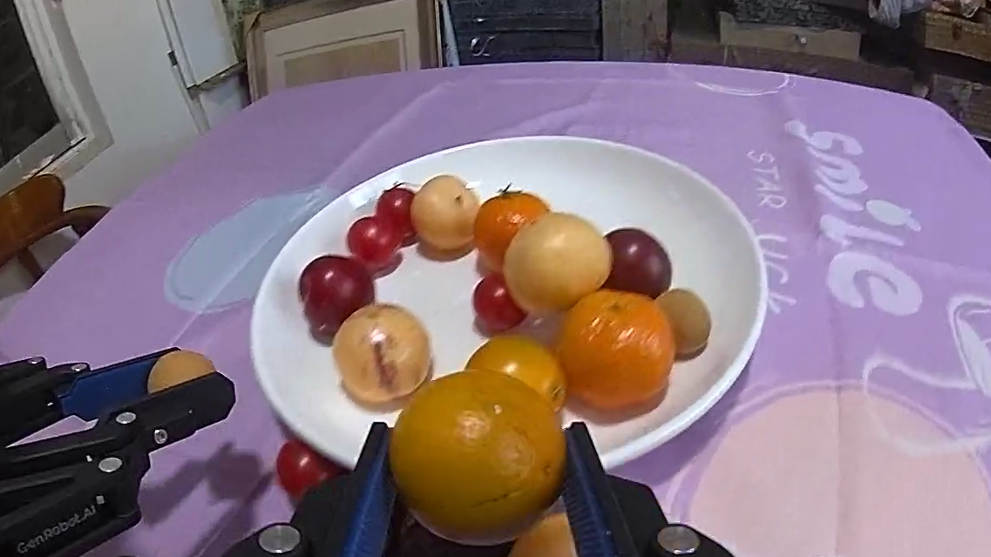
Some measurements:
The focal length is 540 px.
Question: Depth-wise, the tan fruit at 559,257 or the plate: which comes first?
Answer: The tan fruit

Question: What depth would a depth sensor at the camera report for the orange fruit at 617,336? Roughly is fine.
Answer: About 8 inches

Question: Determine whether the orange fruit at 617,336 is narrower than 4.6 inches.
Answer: Yes

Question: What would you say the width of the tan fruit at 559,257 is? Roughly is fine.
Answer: About 2 inches

